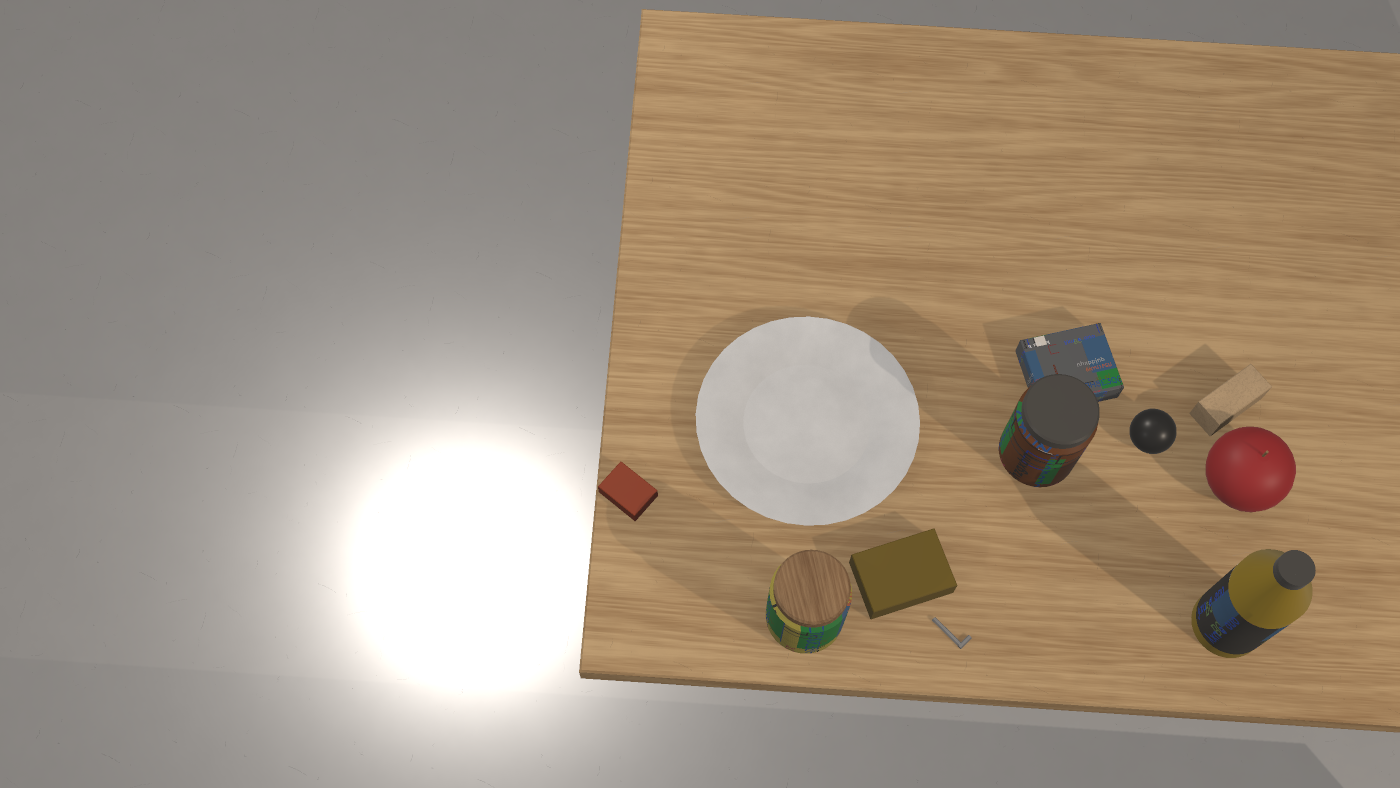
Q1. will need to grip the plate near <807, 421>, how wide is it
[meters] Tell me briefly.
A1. About 0.21 metres across.

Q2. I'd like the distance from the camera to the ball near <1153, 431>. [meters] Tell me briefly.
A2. Roughly 1.48 metres from the viewpoint.

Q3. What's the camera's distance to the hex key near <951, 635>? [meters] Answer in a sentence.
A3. I'd say 1.44 metres.

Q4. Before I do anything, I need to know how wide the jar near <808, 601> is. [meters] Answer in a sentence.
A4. That'd be about 0.07 metres.

